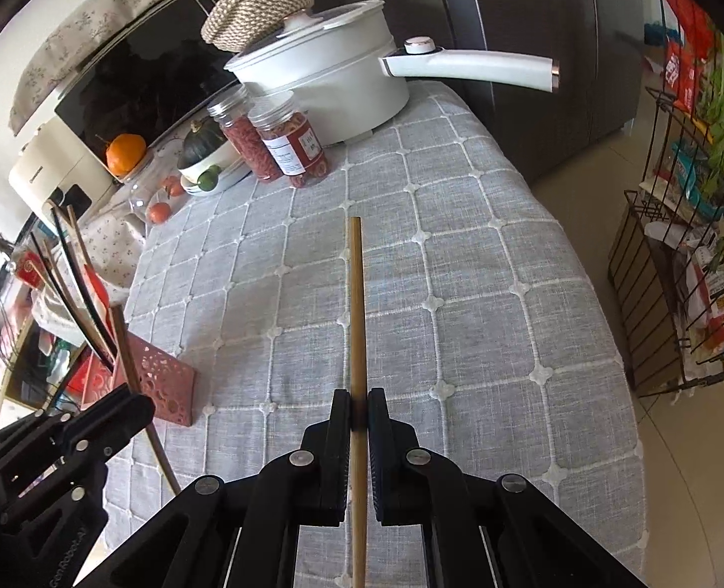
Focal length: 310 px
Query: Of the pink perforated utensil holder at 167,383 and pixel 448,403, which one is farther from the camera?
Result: The pink perforated utensil holder at 167,383.
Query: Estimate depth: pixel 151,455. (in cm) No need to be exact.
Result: 25 cm.
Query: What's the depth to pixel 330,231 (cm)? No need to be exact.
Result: 32 cm.
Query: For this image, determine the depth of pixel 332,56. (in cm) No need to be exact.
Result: 27 cm.
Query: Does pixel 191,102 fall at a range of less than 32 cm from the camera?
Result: Nope.
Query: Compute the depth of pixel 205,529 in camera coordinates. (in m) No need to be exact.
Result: 0.05 m.
